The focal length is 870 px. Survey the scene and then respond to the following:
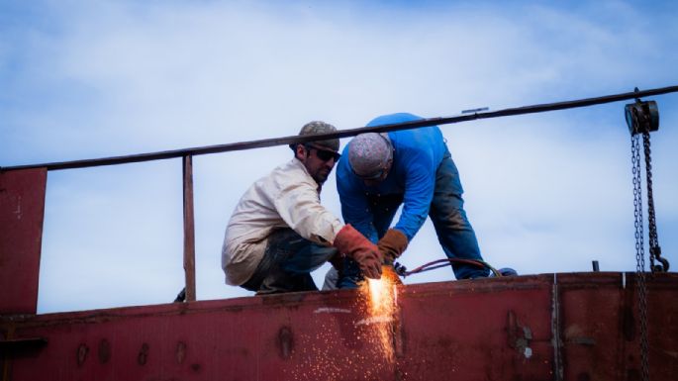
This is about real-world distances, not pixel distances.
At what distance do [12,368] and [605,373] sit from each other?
3557mm

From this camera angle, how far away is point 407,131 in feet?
21.5

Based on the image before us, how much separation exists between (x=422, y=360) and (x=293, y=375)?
75cm

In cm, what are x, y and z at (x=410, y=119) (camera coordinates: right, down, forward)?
(56, -56, 686)

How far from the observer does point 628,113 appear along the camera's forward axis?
476 centimetres

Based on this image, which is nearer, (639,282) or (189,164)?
(639,282)

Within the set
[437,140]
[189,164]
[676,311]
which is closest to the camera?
[676,311]

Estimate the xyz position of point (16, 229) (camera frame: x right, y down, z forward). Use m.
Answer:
(-2.13, 0.26, 5.74)

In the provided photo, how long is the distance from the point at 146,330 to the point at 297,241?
120 cm

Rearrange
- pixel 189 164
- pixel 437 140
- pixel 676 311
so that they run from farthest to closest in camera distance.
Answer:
1. pixel 437 140
2. pixel 189 164
3. pixel 676 311

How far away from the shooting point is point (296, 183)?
18.0 feet

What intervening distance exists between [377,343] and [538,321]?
903mm

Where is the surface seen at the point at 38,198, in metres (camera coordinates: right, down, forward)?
(-2.01, 0.05, 5.80)

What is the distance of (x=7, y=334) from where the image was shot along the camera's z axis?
5527 millimetres

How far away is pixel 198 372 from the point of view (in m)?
5.13

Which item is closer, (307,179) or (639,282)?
(639,282)

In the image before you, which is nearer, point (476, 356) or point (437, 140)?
point (476, 356)

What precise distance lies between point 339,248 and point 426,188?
5.04ft

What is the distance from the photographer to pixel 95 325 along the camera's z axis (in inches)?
213

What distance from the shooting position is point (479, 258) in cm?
686

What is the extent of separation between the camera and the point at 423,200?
629cm

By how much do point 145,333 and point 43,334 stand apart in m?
0.72

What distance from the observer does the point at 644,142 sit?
4.70m
